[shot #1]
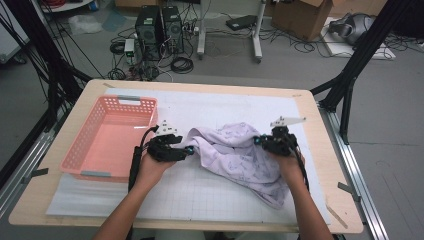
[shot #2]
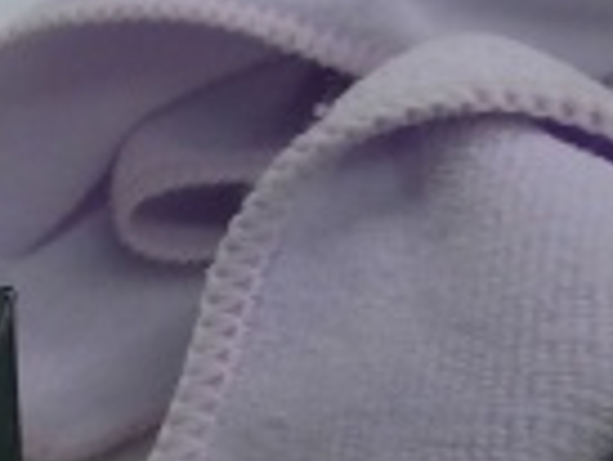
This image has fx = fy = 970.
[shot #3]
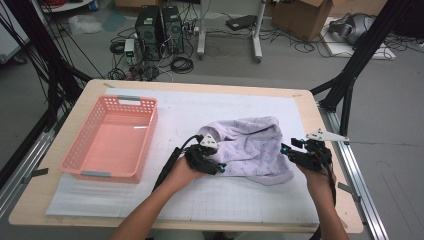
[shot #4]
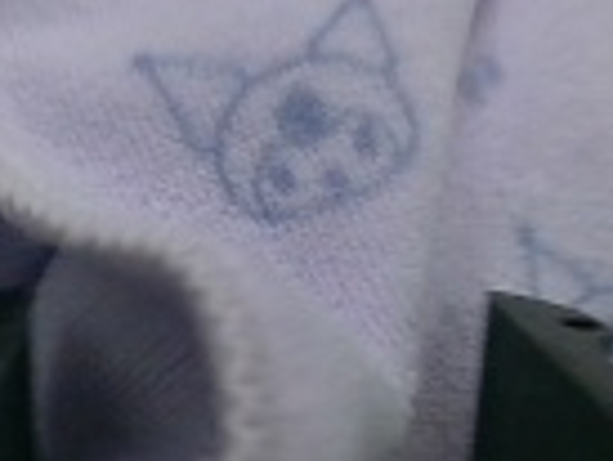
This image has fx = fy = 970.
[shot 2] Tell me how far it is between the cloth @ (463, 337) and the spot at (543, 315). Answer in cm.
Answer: 0.7
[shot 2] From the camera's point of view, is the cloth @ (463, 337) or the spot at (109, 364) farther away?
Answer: spot at (109, 364)
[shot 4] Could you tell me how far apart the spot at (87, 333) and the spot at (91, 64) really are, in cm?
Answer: 2.9
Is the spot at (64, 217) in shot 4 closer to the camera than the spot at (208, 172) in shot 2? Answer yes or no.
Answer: yes
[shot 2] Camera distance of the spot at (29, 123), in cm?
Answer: 14.7
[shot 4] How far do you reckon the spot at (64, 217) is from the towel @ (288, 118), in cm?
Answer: 2.6
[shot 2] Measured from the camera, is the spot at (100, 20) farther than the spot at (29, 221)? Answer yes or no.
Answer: no
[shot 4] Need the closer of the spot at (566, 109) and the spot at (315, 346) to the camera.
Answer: spot at (315, 346)
